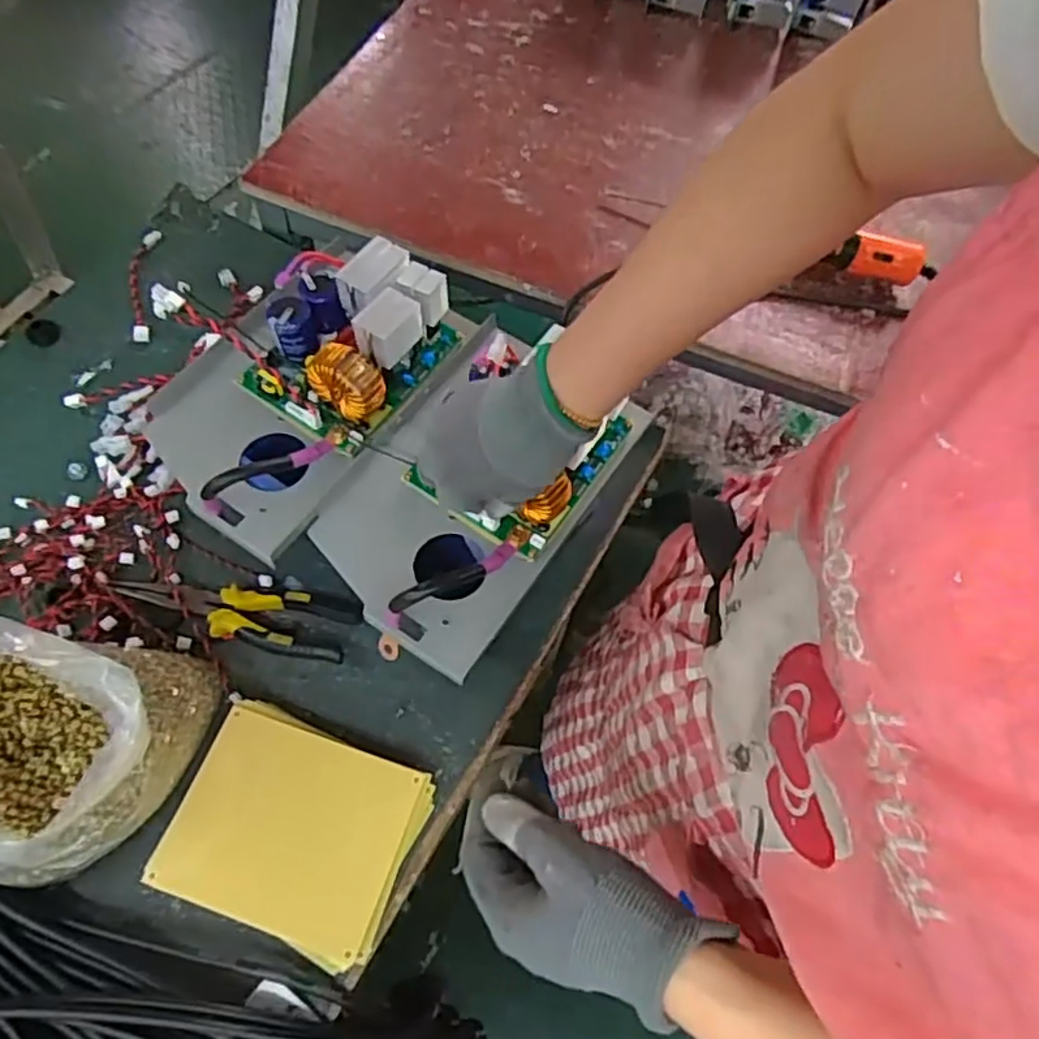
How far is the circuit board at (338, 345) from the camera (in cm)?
59.8
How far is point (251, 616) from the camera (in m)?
0.593
